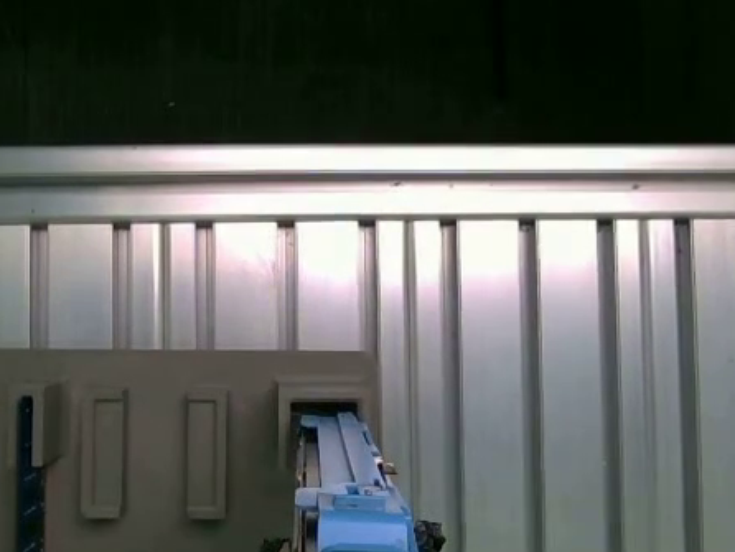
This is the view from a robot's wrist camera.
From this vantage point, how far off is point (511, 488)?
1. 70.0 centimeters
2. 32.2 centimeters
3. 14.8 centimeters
2
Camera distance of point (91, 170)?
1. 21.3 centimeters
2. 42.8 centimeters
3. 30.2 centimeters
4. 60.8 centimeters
3
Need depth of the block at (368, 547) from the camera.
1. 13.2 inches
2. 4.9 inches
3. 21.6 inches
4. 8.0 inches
2
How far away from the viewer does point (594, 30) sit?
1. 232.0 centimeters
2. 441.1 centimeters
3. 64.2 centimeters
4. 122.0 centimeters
4
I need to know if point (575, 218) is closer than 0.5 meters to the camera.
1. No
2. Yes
2
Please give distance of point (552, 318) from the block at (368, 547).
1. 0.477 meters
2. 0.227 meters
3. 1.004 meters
2
